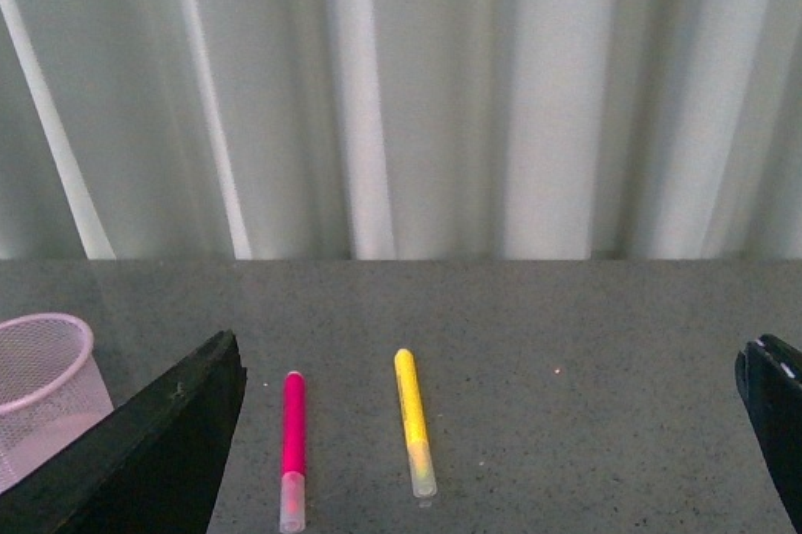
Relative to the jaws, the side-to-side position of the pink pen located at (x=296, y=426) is 10.7 centimetres to the left.
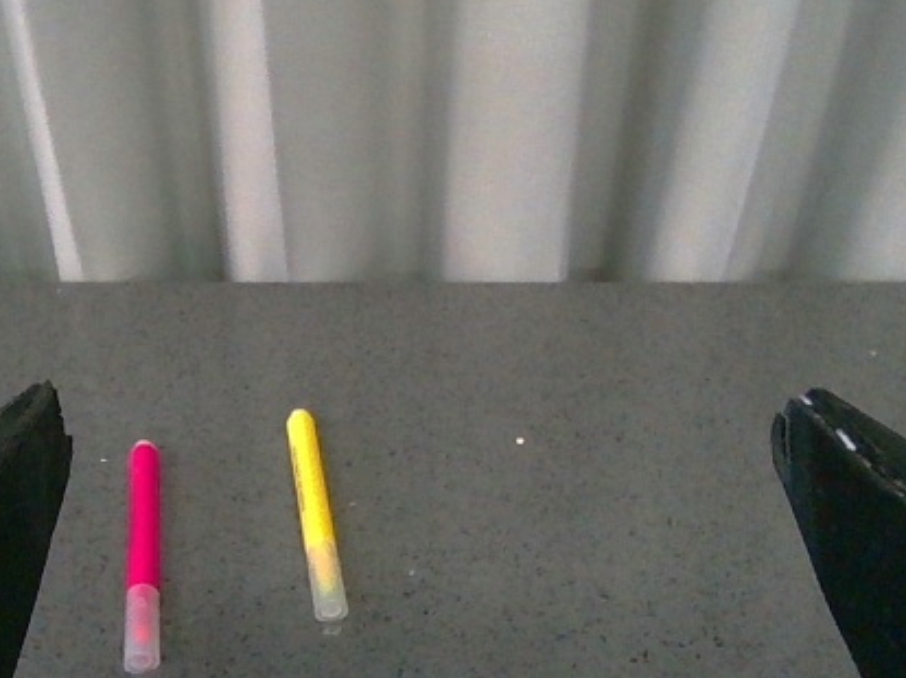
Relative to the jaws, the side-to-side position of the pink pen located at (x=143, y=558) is 10.2 centimetres to the left.
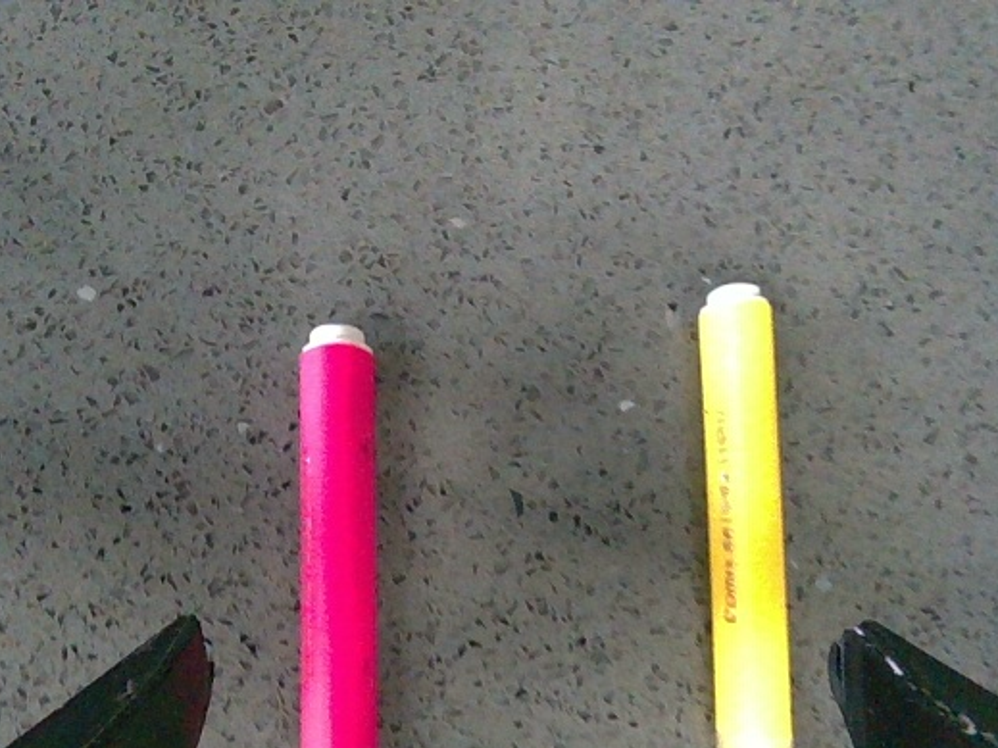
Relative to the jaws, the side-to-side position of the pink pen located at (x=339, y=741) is 2.8 centimetres to the left.
